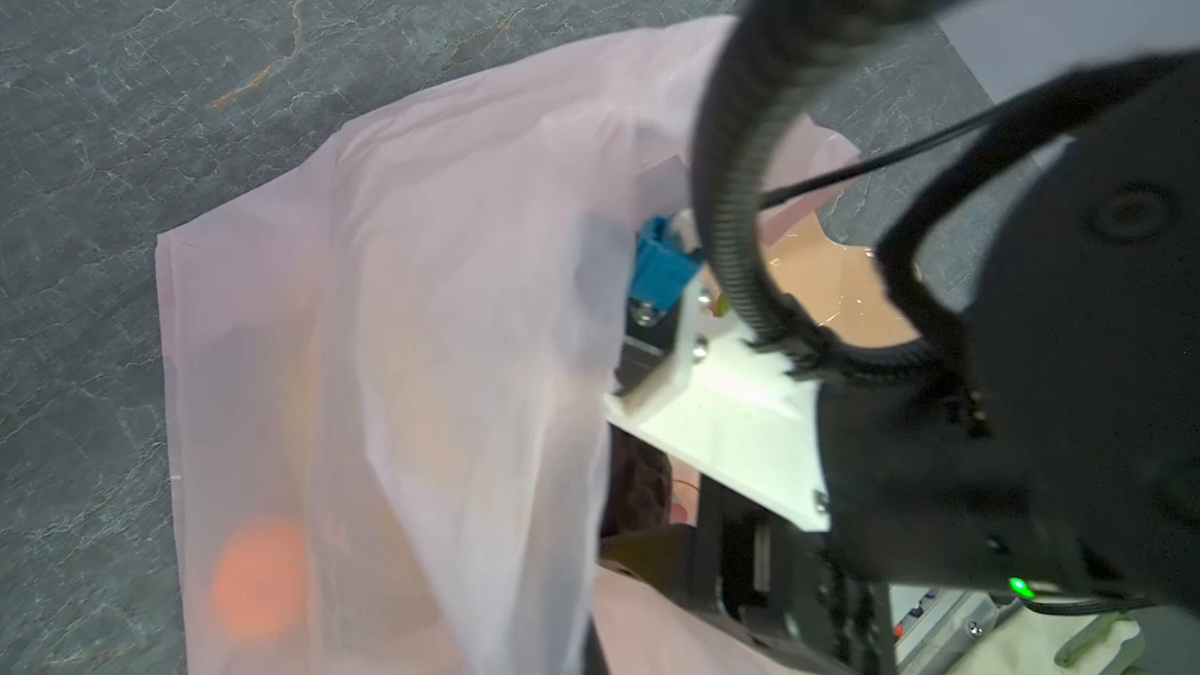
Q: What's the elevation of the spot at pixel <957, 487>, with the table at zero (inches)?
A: 9.6 in
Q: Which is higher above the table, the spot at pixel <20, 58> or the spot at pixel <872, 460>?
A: The spot at pixel <872, 460>
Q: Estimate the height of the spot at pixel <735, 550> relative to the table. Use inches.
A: 8.0 in
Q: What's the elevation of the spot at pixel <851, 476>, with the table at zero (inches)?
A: 8.8 in
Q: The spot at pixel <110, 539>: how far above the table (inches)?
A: 0.0 in
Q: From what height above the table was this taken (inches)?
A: 13.3 in
